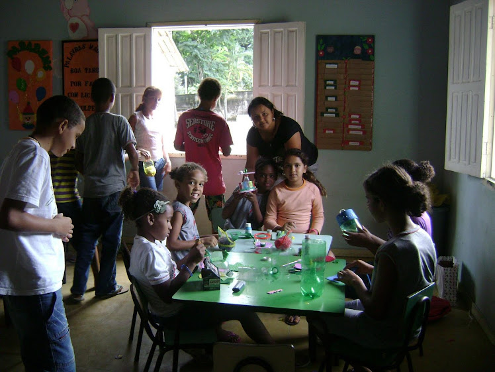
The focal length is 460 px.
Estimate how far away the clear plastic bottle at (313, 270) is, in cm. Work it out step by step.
Edge pixels: (312, 235), (308, 297)
True size ≈ 27.3 cm
Apparent size = √((312 - 308)² + (297 - 235)²) = 62 px
Depth = focal length · true size / apparent size = 460 · 27.3 / 62 = 202.5 cm
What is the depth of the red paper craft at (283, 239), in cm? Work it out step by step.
Edge pixels: (283, 230), (283, 250)
True size ≈ 11.8 cm
Apparent size = 250 - 230 = 20 px
Depth = focal length · true size / apparent size = 460 · 11.8 / 20 = 271.4 cm
